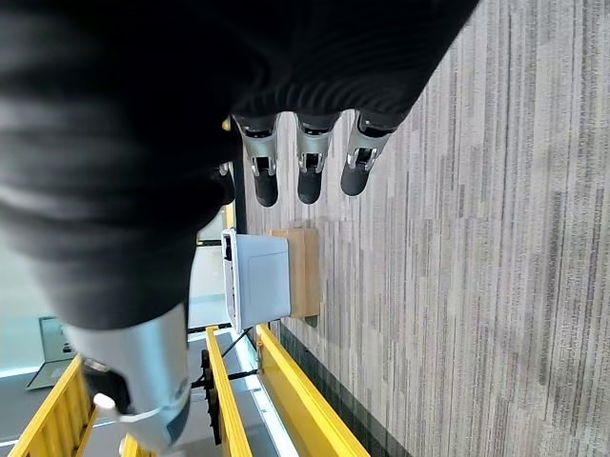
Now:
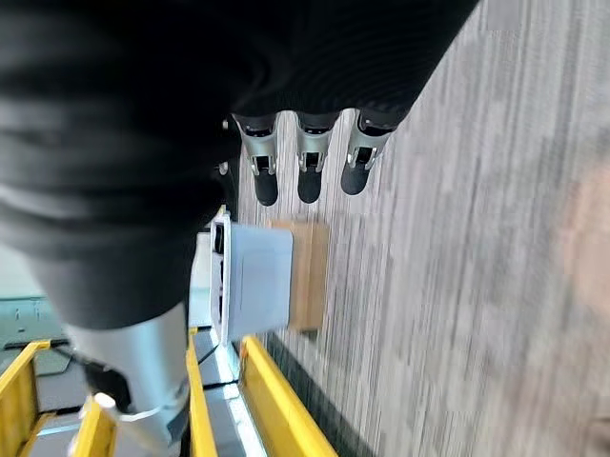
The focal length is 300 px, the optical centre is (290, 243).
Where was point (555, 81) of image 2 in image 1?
[442, 119]
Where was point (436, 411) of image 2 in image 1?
[400, 364]
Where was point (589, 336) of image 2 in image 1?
[478, 291]
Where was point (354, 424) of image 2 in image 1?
[349, 388]
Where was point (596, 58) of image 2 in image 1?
[463, 103]
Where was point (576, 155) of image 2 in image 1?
[457, 169]
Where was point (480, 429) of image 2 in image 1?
[428, 371]
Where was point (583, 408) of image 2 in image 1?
[482, 342]
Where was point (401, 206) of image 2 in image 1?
[364, 210]
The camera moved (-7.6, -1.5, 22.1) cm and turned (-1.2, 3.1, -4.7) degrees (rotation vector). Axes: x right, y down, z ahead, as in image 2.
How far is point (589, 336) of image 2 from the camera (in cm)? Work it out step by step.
In image 1: (478, 291)
Lens distortion: small
Without the rotation = (478, 291) rotated by (1.2, -3.1, 4.7) degrees = (451, 297)
Parallax in x = 451 - 589 = -138 px
Pixels from centre = 451 - 290 = 161 px
Depth = (focal length × move right - pixels from centre × move ahead) / parallax = (300 × (-7.6) - 161 × 22.1) / (-138) = (-2280 - 3558.1) / (-138) = -5838.1 / (-138) = 42.3 cm
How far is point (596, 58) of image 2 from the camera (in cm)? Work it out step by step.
In image 1: (463, 103)
Lens distortion: too large to triangulate
Depth by eye ≈ 39.0 cm
